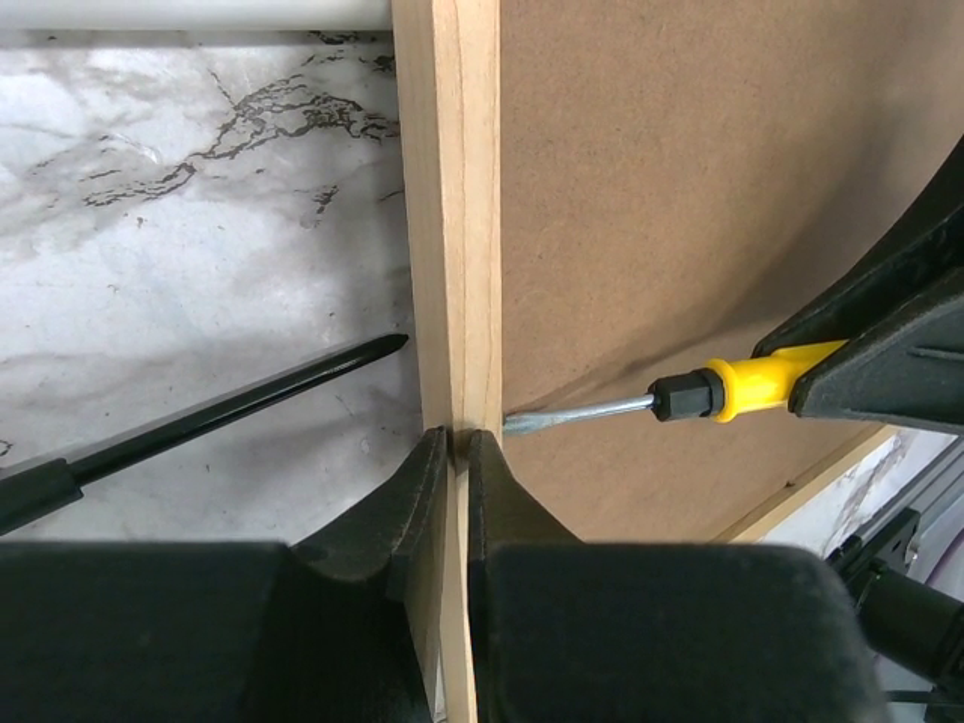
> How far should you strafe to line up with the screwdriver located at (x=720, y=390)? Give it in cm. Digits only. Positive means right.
7.6
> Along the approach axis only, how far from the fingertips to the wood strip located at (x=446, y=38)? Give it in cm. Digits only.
3.8
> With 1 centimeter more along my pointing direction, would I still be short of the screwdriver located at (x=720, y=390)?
yes
